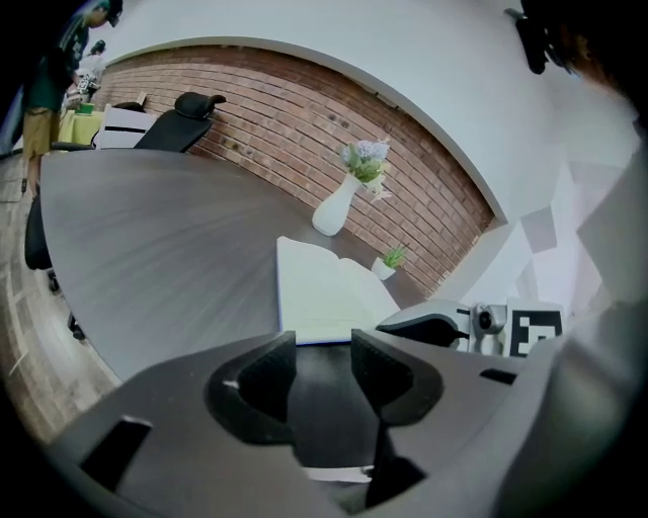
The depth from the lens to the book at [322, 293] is 19.0 centimeters.
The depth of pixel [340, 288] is 22.0 centimeters.
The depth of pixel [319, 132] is 61.6 centimeters.
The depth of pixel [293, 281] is 18.8 centimeters.
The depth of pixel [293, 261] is 23.5 centimeters.
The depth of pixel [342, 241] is 56.3 centimeters.
